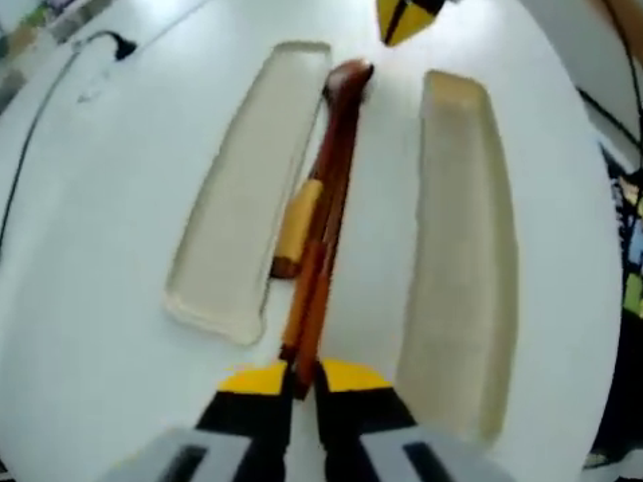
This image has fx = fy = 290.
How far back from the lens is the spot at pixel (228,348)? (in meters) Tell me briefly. Roughly 0.128 m from the viewpoint.
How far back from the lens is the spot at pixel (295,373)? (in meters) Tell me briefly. Roughly 0.117 m from the viewpoint.
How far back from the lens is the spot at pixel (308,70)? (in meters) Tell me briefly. Roughly 0.201 m from the viewpoint.
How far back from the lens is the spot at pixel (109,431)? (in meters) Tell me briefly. Roughly 0.104 m from the viewpoint.
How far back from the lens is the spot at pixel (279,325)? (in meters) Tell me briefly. Roughly 0.132 m from the viewpoint.
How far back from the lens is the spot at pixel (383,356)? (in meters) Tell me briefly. Roughly 0.125 m from the viewpoint.
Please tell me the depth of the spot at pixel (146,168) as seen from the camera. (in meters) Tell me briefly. 0.171 m, roughly.
